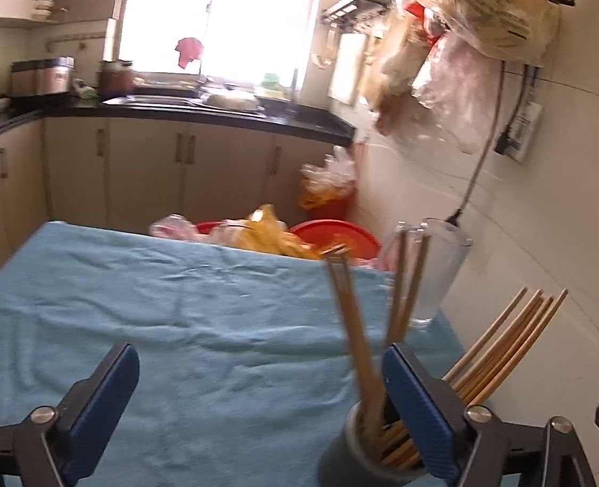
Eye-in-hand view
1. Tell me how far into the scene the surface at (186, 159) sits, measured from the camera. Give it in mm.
About 1309 millimetres.
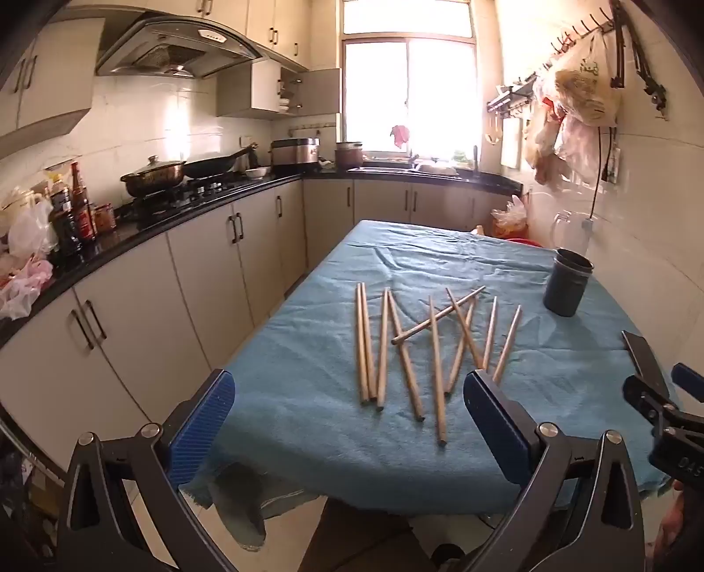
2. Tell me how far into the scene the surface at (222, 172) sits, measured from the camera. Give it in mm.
About 1221 millimetres.
